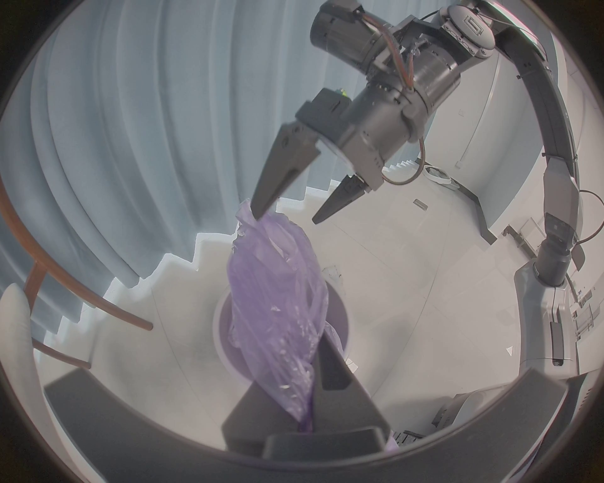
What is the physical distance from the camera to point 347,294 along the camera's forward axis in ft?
1.805

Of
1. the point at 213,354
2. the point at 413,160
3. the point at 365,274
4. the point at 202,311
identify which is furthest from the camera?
the point at 413,160

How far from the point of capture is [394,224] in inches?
33.70

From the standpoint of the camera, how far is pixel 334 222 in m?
0.796

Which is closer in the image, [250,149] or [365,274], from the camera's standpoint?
[250,149]

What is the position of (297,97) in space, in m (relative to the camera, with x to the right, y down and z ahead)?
(-0.015, -0.528, 0.474)

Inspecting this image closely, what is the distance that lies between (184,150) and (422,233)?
118.8 cm

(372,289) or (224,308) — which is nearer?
(224,308)

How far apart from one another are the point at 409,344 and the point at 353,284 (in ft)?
0.982

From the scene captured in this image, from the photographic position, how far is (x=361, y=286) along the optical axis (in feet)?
1.889

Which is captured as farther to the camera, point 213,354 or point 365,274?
point 365,274

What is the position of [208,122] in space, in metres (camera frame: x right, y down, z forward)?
(-0.238, -0.305, 0.323)

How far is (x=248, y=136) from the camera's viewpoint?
18.80 inches

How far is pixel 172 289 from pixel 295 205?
0.669m

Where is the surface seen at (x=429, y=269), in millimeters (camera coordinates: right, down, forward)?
(626, 137, 666)

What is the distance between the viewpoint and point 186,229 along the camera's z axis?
0.493 metres

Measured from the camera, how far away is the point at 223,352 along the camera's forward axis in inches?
7.68

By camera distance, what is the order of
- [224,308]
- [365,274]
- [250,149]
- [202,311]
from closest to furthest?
[224,308] < [202,311] < [250,149] < [365,274]

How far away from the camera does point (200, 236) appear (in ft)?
2.023

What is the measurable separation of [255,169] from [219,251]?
1.133 feet

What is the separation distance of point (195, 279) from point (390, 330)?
695 mm

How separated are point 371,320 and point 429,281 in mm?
390

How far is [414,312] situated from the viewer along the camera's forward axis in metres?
0.519
